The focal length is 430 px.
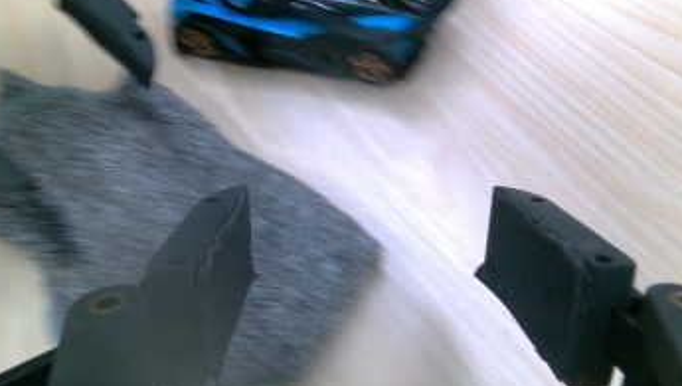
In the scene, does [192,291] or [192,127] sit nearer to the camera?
[192,291]

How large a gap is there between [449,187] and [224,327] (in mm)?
121

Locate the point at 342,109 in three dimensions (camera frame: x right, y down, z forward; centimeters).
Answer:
(0.1, -3.8, 19.8)

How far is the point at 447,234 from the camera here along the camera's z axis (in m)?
0.165

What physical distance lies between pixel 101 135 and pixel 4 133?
0.050 meters

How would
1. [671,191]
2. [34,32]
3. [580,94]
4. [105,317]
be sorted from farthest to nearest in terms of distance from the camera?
[34,32] → [580,94] → [671,191] → [105,317]

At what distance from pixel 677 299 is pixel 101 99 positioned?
0.233 m

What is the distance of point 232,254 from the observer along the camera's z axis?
0.078 metres

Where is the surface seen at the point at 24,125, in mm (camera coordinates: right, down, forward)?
(-151, -32, 201)

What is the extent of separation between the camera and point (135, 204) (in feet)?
0.585

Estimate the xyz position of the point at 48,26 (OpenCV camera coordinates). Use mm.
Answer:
(-177, -101, 255)

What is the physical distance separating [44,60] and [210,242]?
0.240 meters

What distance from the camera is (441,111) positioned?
0.191 metres

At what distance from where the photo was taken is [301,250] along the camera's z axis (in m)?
0.161

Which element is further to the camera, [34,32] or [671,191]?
[34,32]

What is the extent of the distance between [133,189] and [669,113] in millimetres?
226

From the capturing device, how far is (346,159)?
18.6cm

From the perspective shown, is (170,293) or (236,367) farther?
(236,367)

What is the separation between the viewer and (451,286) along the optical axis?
0.156m

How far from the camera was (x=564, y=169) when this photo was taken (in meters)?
0.171

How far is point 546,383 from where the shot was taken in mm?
138

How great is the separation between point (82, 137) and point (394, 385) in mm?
174

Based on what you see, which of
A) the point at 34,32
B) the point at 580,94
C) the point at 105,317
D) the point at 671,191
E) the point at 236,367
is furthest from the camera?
the point at 34,32
